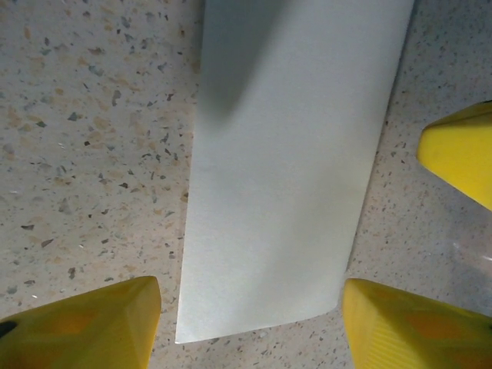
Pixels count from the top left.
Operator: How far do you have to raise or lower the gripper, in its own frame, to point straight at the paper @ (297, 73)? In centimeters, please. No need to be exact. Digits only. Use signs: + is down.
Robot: -6
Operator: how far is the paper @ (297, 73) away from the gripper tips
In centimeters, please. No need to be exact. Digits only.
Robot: 9
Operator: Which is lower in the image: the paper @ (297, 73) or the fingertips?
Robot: the fingertips
